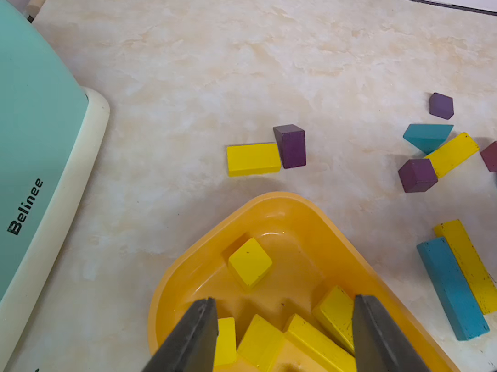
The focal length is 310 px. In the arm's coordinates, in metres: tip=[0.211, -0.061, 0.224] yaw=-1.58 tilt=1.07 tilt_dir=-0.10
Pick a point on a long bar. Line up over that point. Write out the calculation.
Long bar: at (470, 264)
Spot straight below the gripper: (248, 346)
Gap right in the image ≈ 0.235 m
Gap up in the image ≈ 0.071 m
Image right, in the arm's axes = (cos(yaw), sin(yaw)) = (cos(-1.58), sin(-1.58)) = (-0.009, -1.000)
Image up, in the arm's axes = (-sin(yaw), cos(yaw)) = (1.000, -0.009)
Move = gap right · image right + gap up · image up = 0.235 · (-0.009, -1.000) + 0.071 · (1.000, -0.009) = (0.069, -0.236) m
New position = tip + move = (0.211, -0.061) + (0.069, -0.236) = (0.280, -0.297) m
Length of the move = √(0.069² + (-0.236)²) = 0.246 m
Lined up already (within 0.02 m)? 0.246 ≥ 0.02, so no
